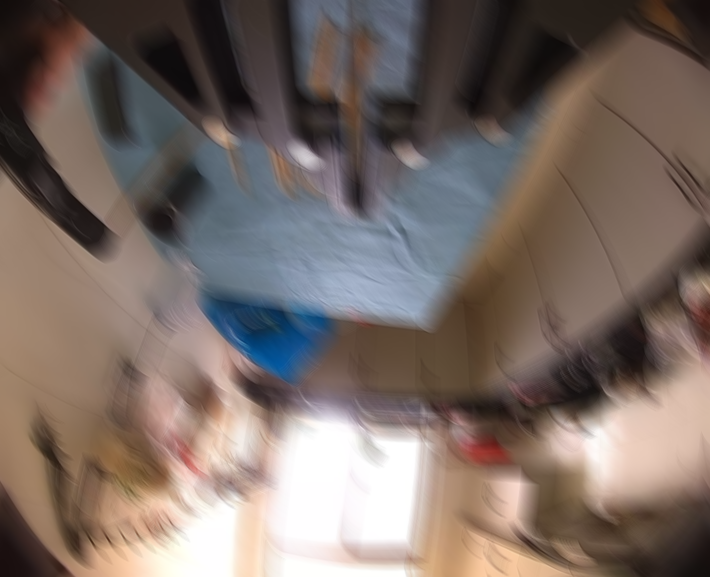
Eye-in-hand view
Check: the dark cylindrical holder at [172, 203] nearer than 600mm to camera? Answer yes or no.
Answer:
yes
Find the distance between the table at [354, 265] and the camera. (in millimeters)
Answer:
526mm
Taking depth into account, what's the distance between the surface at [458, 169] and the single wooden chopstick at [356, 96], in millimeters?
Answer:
256mm
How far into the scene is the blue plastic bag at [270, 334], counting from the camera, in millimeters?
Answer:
932mm
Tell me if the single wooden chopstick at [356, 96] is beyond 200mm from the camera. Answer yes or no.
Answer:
no
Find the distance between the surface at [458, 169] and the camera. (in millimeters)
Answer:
323mm
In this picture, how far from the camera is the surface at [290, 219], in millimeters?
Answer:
442mm
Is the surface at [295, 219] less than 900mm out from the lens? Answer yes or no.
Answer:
yes
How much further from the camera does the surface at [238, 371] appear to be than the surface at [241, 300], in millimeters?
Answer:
648mm
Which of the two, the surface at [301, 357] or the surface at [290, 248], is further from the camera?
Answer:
the surface at [301, 357]
